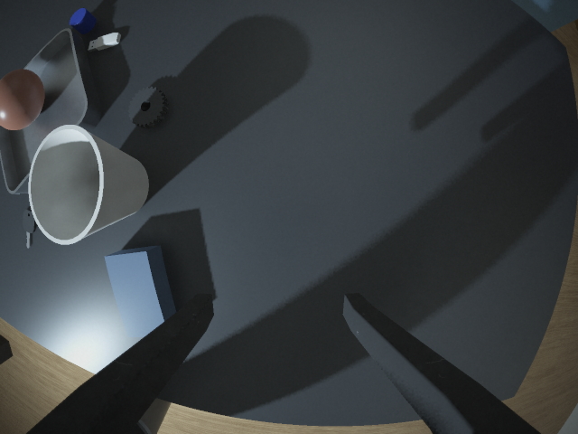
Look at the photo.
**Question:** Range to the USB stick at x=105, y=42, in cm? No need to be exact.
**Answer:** 19 centimeters

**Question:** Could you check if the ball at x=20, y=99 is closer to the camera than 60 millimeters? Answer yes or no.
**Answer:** No

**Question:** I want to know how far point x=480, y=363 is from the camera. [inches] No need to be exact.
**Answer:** 10 inches

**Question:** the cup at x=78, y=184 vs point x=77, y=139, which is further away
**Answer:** The cup at x=78, y=184

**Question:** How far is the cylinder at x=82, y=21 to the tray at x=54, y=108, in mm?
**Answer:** 100 millimeters

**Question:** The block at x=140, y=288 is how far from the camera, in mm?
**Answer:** 189 millimeters

